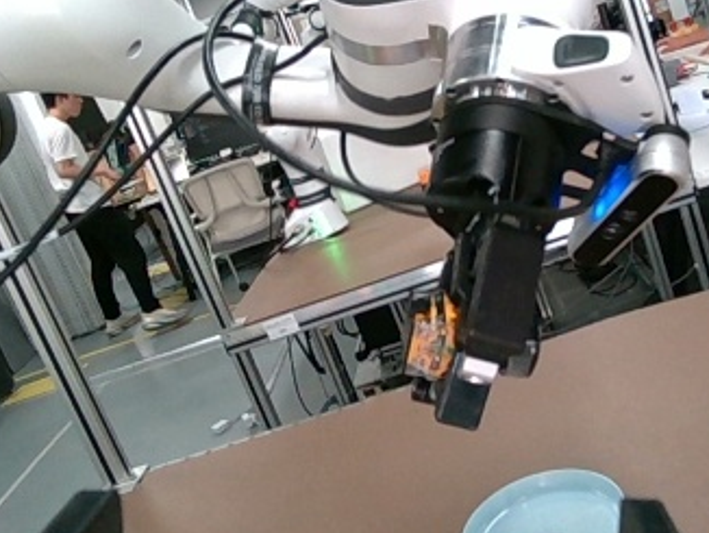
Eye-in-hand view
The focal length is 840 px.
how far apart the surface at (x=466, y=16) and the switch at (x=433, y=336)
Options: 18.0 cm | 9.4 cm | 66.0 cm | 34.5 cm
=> 18.0 cm
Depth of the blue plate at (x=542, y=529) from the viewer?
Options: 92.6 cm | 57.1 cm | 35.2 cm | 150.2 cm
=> 92.6 cm
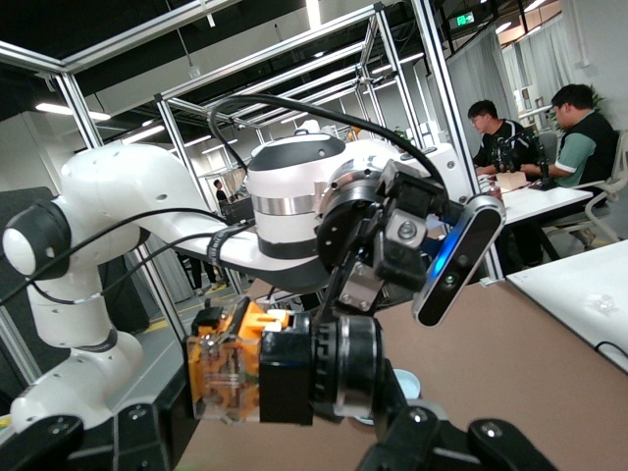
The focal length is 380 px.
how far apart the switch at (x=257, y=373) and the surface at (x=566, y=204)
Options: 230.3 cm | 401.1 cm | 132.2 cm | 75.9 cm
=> 230.3 cm
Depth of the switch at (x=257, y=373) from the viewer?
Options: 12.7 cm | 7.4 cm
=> 12.7 cm
